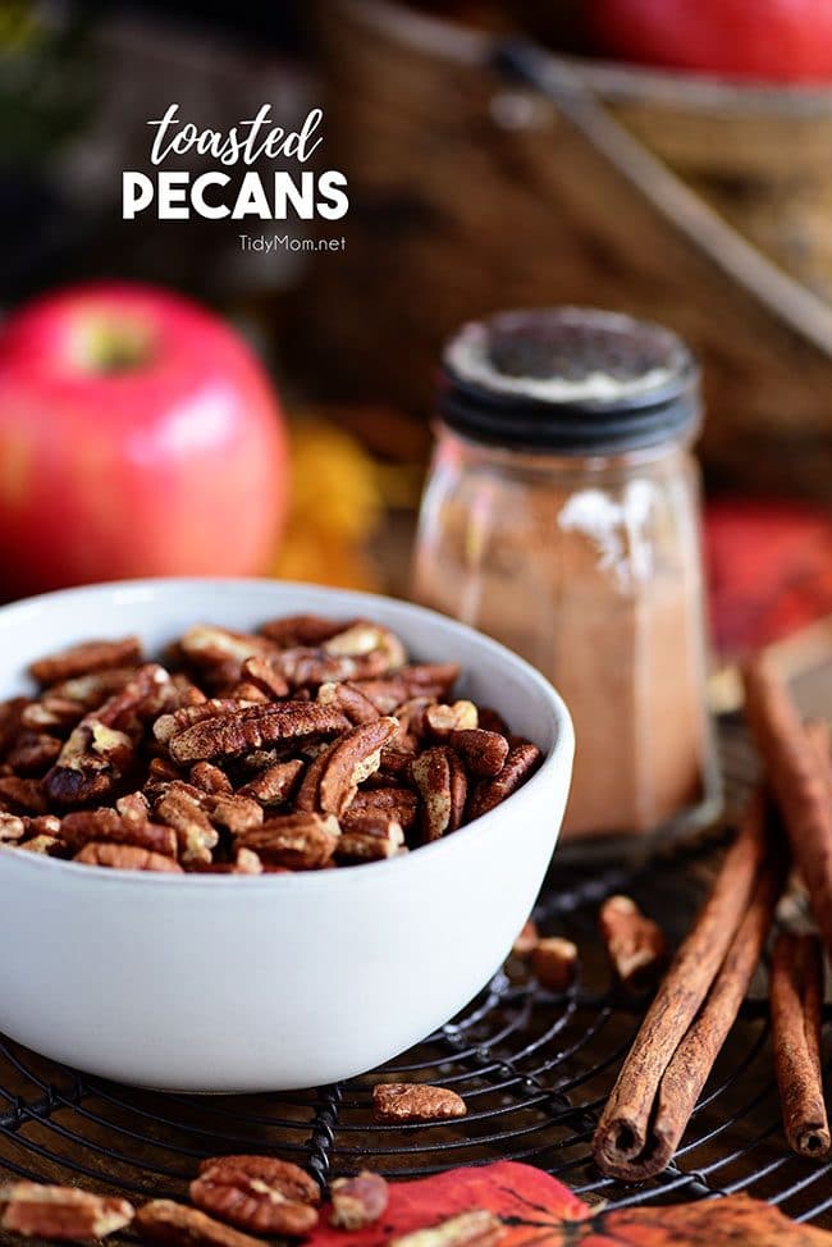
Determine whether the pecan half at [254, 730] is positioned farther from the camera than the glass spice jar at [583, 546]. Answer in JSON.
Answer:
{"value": false}
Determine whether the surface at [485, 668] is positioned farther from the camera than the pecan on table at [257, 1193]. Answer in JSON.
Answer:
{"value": true}
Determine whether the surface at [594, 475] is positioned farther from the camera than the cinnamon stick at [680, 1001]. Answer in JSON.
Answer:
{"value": true}
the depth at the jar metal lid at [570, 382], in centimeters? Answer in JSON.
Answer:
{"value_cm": 41.2}
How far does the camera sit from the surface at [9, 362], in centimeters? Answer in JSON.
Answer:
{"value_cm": 50.1}
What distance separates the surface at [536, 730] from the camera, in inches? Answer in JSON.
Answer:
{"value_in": 14.4}
